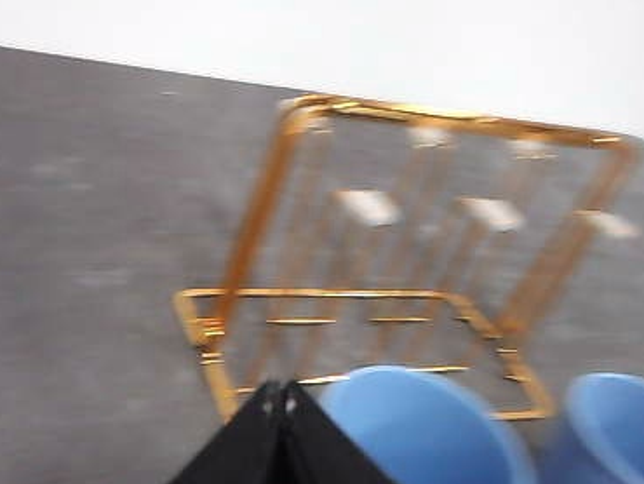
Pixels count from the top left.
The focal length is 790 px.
Of the surface at (234, 98) and the surface at (394, 408), the lower depth value goes to the surface at (394, 408).
Looking through the camera, the surface at (148, 86) is about 75.6 centimeters away.
The extra depth of the surface at (122, 262) over the surface at (171, 423) is 10.2 centimeters.
The distance between the camera and the surface at (613, 262) comes out to 76.3 centimeters.
Seen from the camera, the surface at (270, 60) lies at a depth of 84.5 centimeters.
